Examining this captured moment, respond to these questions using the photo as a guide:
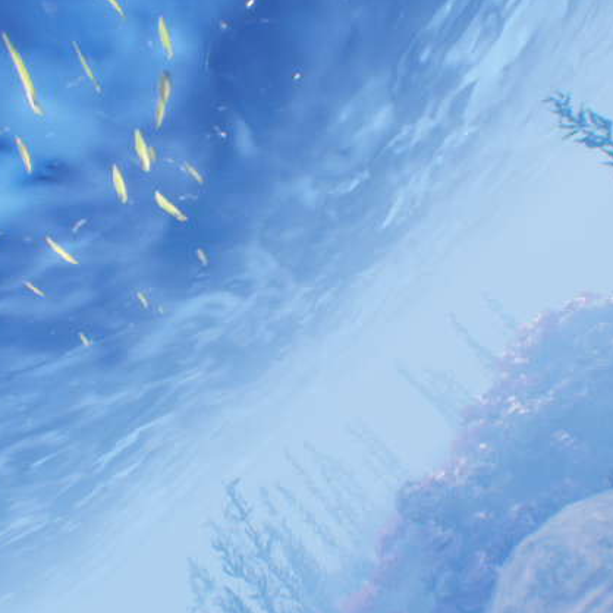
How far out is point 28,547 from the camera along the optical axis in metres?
23.6

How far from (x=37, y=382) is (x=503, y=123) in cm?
2414

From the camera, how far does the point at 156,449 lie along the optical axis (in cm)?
2611

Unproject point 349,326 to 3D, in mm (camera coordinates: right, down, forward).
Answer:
(3459, 1557, 38544)

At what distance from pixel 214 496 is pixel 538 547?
64.1m

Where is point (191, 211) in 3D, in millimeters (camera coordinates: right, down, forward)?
(-2849, -2341, 11404)

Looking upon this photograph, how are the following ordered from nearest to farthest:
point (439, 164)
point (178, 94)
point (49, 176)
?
point (49, 176) → point (178, 94) → point (439, 164)

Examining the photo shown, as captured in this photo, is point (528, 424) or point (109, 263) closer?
point (109, 263)

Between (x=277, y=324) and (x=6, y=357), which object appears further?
(x=277, y=324)

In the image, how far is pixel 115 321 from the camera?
1284 centimetres

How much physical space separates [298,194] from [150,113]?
6.83 m

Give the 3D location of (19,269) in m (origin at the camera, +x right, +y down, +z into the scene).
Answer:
(-5.58, -0.74, 8.93)

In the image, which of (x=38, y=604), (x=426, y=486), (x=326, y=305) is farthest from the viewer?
(x=38, y=604)

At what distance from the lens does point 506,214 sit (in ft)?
174

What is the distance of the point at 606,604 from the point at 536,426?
9.33 metres

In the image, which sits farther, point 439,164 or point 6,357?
point 439,164

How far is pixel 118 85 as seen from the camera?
7.42 m

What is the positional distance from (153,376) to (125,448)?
6552 millimetres

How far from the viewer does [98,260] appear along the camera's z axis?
10.4 meters

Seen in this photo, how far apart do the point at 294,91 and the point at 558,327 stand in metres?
18.1

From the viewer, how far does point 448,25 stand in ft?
43.1

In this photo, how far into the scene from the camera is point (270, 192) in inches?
526

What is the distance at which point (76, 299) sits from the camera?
1091 centimetres
